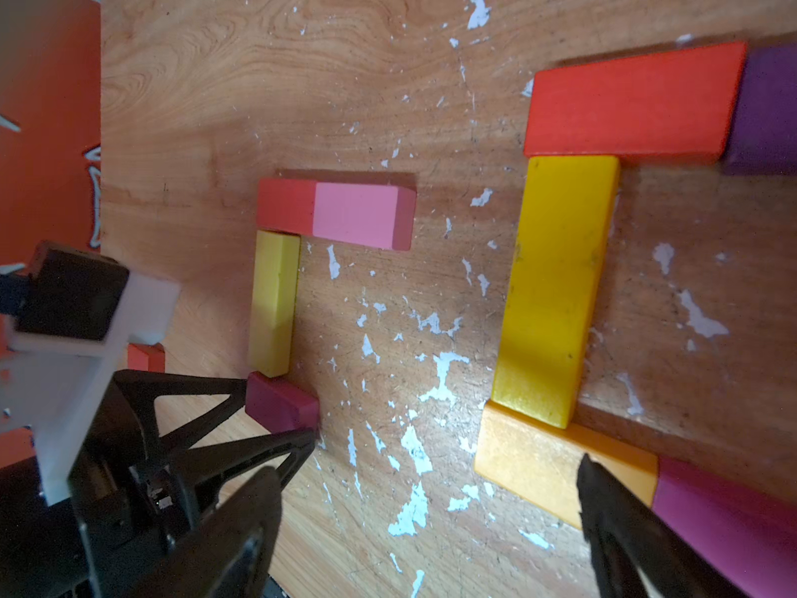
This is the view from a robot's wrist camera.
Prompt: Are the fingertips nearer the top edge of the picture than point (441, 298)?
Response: No.

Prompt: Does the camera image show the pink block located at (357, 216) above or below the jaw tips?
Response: In the camera image, the pink block located at (357, 216) is above the jaw tips.

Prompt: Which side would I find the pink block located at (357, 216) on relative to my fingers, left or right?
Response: Looks like left.

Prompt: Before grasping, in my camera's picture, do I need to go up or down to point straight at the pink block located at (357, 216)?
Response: The answer is up.

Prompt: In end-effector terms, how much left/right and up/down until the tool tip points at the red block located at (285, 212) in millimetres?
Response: Needs 90 mm left and 37 mm up to point at the red block located at (285, 212).

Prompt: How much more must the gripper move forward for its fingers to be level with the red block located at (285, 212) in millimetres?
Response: Something like 141 mm.

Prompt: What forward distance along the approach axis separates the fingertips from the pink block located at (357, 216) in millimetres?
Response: 108 mm or so.

